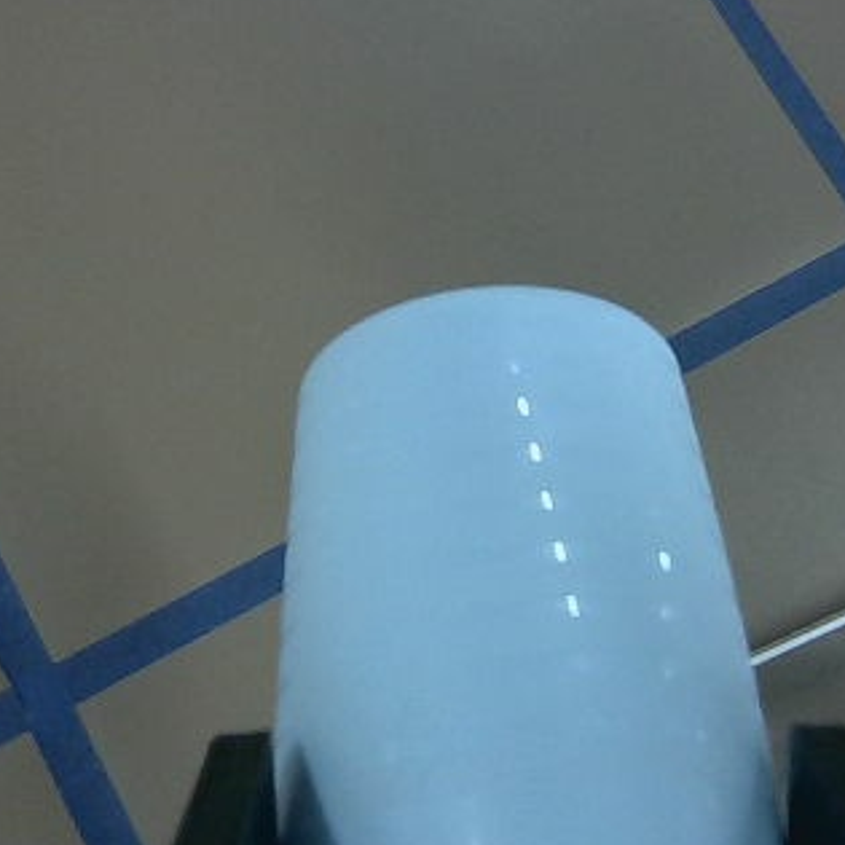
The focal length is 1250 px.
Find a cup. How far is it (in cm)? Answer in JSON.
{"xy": [513, 610], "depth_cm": 13.9}
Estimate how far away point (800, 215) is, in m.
0.33
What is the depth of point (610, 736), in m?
0.13
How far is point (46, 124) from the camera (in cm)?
30.7
